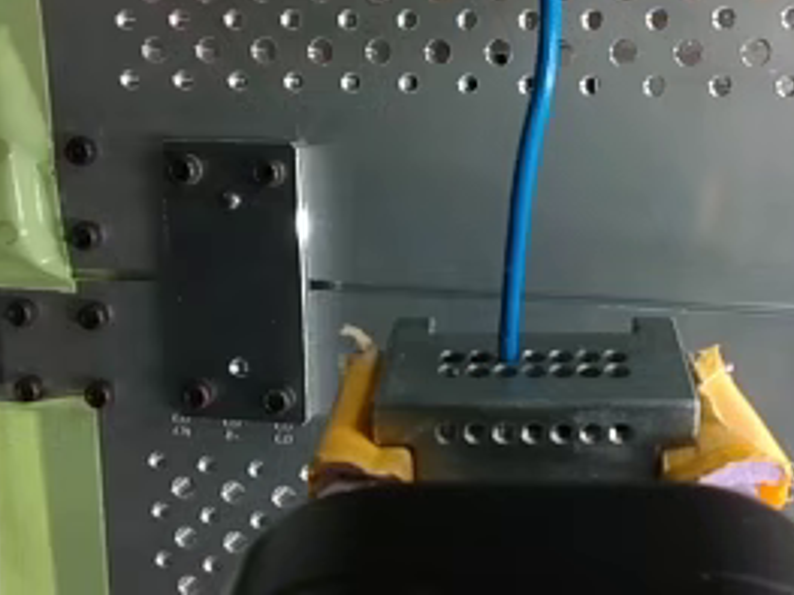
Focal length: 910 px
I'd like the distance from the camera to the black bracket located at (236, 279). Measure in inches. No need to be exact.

13

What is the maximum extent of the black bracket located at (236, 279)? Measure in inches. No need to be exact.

4

